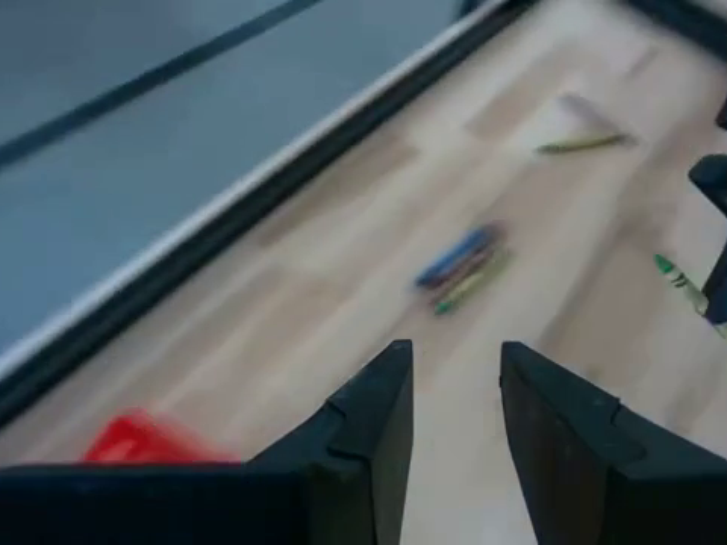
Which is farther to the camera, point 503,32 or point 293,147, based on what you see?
point 503,32

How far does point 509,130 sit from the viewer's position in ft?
1.56

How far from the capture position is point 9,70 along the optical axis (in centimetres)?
163.0

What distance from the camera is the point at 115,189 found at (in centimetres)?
143.9

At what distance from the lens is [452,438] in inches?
12.98

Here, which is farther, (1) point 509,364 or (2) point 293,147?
(2) point 293,147

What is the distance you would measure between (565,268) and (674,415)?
14.1 cm

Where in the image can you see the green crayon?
(702,303)

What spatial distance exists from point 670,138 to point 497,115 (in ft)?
0.63

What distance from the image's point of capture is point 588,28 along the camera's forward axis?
0.57m

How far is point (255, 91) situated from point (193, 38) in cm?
33.3

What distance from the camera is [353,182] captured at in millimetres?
430

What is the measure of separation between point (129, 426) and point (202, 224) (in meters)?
0.16

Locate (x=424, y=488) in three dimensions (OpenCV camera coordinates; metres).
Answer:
(0.040, 0.140, 0.314)

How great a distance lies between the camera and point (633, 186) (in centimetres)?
45.4

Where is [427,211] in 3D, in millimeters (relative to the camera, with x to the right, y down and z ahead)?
(56, -53, 421)

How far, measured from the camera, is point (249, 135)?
1574 millimetres

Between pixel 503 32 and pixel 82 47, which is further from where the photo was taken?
pixel 82 47
